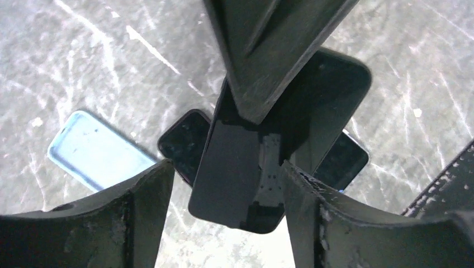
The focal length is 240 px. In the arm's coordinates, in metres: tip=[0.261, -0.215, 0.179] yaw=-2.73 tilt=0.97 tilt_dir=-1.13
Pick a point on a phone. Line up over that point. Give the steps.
Phone: at (181, 142)
Where the gripper would land: (227, 163)
Gap right in the picture ≈ -0.071 m
Gap up in the picture ≈ 0.020 m
Picture right, in the arm's axes = (cos(yaw), sin(yaw)) = (cos(-2.73), sin(-2.73)) = (-0.916, -0.400)
Picture up, in the arm's axes = (-sin(yaw), cos(yaw)) = (0.400, -0.916)
Move = gap right × picture right + gap up × picture up = -0.071 × (-0.916, -0.400) + 0.020 × (0.400, -0.916) = (0.073, 0.010) m
Target = tip + move = (0.261, -0.215) + (0.073, 0.010) = (0.334, -0.205) m
Distance to move = √(0.073² + 0.010²) = 0.074 m
Lined up before moving (within 0.02 m)? 0.074 ≥ 0.02, so no
